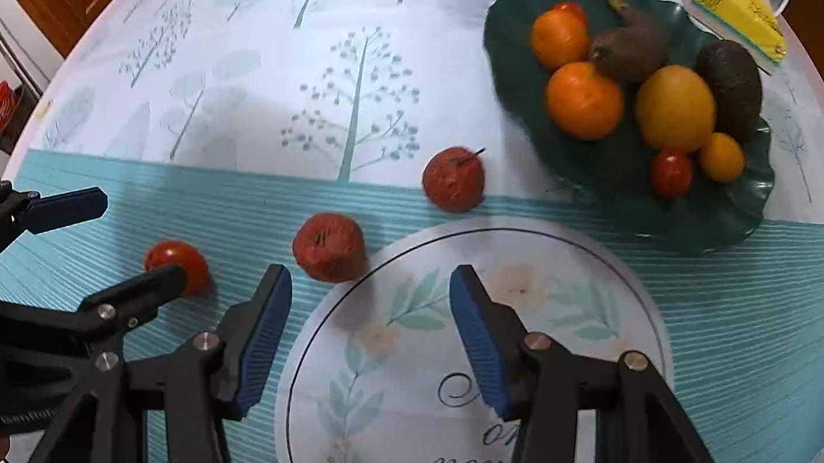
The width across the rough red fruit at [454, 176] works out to 0.03 m.
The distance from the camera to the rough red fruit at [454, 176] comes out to 0.15 m.
